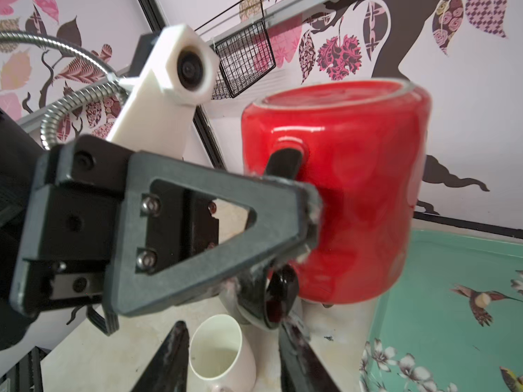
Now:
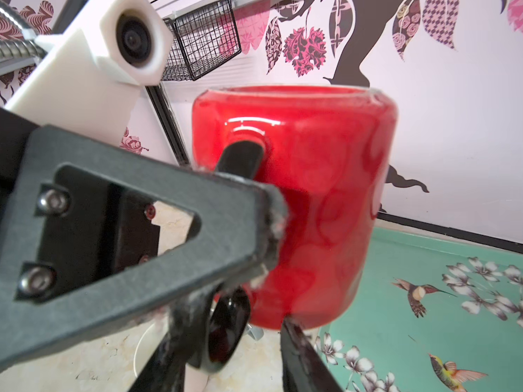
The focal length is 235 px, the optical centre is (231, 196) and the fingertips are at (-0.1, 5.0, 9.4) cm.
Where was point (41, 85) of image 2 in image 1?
[129, 119]
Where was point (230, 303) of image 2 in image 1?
[281, 280]
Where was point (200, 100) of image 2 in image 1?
[247, 114]
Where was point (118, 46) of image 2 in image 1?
[178, 78]
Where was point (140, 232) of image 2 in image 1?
[206, 224]
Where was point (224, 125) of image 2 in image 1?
[269, 135]
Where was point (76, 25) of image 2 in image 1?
[148, 67]
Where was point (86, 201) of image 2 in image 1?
[170, 204]
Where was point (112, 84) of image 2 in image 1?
[175, 109]
